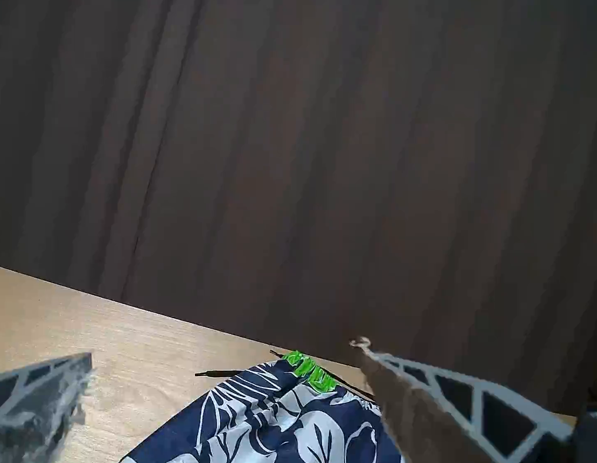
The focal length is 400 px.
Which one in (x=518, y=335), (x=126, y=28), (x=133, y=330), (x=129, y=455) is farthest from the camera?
(x=518, y=335)

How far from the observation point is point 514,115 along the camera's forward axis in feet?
3.84

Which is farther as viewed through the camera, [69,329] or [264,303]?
[264,303]

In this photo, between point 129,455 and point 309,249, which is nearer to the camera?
point 129,455

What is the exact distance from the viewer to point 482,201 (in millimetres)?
1193

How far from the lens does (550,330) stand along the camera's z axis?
49.99 inches

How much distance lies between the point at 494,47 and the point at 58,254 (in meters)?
1.37

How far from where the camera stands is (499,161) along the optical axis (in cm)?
118.2

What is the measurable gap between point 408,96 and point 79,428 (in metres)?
1.13

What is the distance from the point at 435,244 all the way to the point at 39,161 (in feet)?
3.76

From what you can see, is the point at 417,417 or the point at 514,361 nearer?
the point at 417,417

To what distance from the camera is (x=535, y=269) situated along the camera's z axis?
1236mm

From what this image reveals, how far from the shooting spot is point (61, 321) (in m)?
0.36

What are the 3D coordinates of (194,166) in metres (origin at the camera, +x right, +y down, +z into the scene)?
(-0.278, -0.181, 1.077)

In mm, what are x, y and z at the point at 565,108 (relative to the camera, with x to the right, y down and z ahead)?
(802, -367, 1182)

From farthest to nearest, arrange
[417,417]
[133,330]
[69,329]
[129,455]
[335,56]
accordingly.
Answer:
[335,56] > [133,330] > [69,329] > [129,455] > [417,417]

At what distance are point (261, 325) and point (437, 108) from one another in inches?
31.19

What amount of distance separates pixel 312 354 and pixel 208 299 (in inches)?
14.02

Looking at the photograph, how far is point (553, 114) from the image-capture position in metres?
1.18

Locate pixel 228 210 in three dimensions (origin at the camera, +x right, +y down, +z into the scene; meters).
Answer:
(-0.190, -0.062, 1.113)

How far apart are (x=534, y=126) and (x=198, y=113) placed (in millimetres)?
962

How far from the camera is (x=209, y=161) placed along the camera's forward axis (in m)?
1.08

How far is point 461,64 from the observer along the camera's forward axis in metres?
1.14
